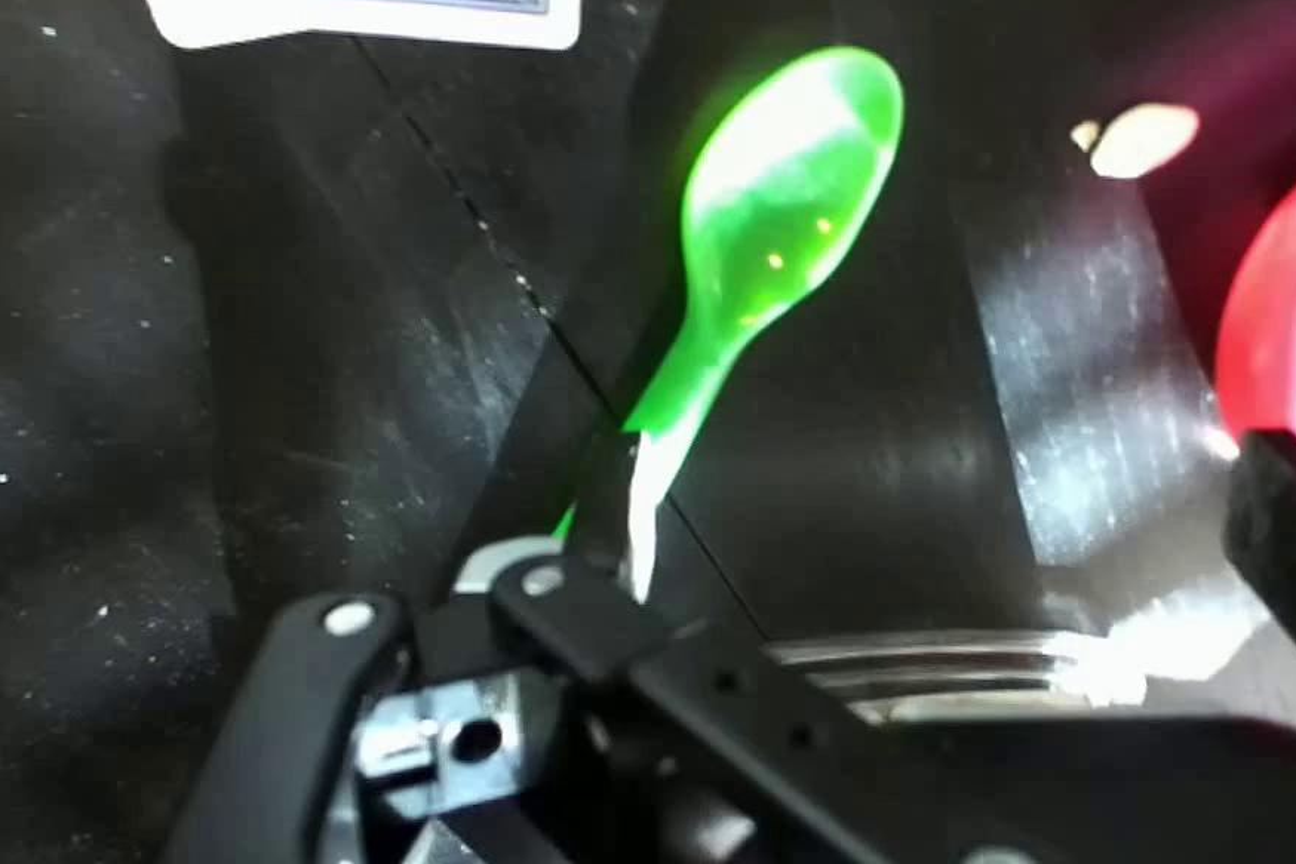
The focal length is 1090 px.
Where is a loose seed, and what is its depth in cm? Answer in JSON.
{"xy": [1144, 143], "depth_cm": 21.6}
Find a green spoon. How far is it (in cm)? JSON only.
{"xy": [788, 197], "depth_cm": 19.5}
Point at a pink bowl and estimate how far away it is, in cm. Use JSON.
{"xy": [1270, 286], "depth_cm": 21.8}
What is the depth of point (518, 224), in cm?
19.2
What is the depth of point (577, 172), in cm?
19.1
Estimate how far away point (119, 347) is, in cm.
18.5
